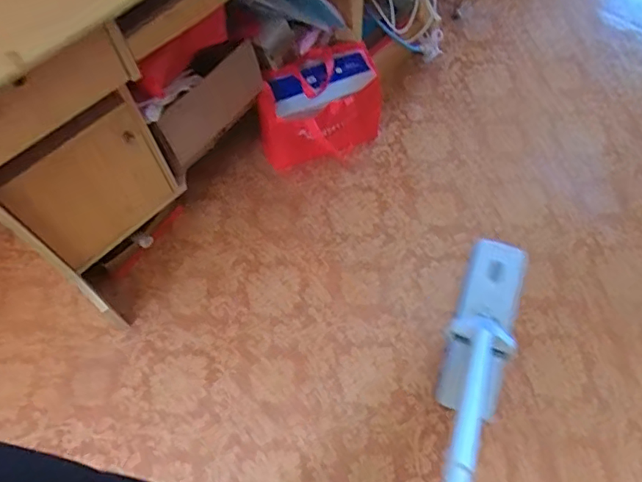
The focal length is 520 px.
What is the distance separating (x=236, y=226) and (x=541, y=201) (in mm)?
785

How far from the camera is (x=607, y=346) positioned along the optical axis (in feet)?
3.796

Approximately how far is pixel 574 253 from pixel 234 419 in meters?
0.892

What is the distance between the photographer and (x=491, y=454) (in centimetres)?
107.0

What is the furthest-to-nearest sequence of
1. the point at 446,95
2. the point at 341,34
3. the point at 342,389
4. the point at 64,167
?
the point at 446,95 → the point at 341,34 → the point at 342,389 → the point at 64,167

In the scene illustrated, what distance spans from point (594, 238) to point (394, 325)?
0.544 metres

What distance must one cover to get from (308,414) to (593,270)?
754mm

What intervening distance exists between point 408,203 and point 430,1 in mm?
556

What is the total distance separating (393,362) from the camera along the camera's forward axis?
1171 millimetres

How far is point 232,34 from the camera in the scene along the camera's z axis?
112.3 centimetres

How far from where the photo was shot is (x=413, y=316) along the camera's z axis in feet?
3.928

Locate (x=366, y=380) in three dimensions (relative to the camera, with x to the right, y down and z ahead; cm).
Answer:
(10.2, 31.4, 116.2)

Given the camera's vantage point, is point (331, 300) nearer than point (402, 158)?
Yes

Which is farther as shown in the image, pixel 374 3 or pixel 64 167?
pixel 374 3

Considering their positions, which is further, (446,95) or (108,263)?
(446,95)

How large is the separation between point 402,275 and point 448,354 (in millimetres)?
227

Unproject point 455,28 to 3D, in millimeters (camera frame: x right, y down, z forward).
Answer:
(416, -660, 1601)

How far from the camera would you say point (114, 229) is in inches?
44.42

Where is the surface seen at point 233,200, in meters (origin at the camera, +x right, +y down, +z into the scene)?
(-0.233, -0.109, 1.380)

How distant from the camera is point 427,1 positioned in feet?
4.556

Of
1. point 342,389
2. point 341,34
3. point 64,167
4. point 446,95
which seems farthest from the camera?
point 446,95

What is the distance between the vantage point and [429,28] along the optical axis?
1430 millimetres

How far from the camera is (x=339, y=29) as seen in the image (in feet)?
4.172
